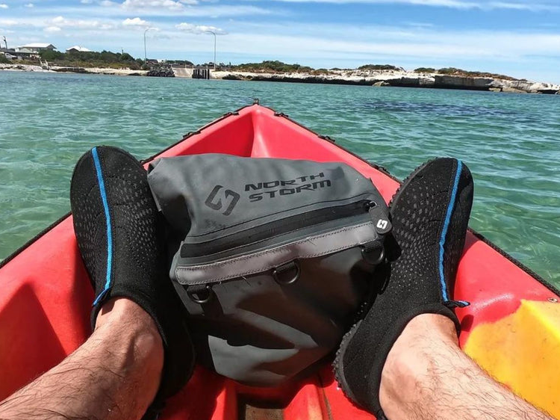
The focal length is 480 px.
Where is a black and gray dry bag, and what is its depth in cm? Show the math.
Location: (268, 257)
Endpoints: (231, 156), (307, 369)
Span in the image = sqrt((307 - 231)**2 + (369 - 156)**2) = 226 px
Actual span ~ 24.1 cm
Distance from the camera = focal length * actual span / span in the image = 480 * 24.1 / 226 = 51.2 cm
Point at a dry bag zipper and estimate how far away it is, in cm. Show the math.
Location: (275, 229)
Endpoints: (180, 253), (375, 202)
Span in the image = sqrt((375 - 180)**2 + (253 - 202)**2) = 202 px
Actual span ~ 21.0 cm
Distance from the camera = focal length * actual span / span in the image = 480 * 21.0 / 202 = 49.9 cm
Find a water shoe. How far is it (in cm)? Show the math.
Location: (128, 252)
Endpoints: (89, 151), (181, 387)
Span in the image = sqrt((181 - 89)**2 + (387 - 151)**2) = 253 px
Actual span ~ 29.1 cm
Distance from the camera = focal length * actual span / span in the image = 480 * 29.1 / 253 = 55.2 cm
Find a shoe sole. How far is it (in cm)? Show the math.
Location: (355, 326)
Endpoints: (337, 383), (427, 161)
Span in the image = sqrt((427 - 337)**2 + (383 - 161)**2) = 240 px
Actual span ~ 26.1 cm
Distance from the camera = focal length * actual span / span in the image = 480 * 26.1 / 240 = 52.2 cm
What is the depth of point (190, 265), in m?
0.503
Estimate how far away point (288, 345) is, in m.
0.519
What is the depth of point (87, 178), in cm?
60.1
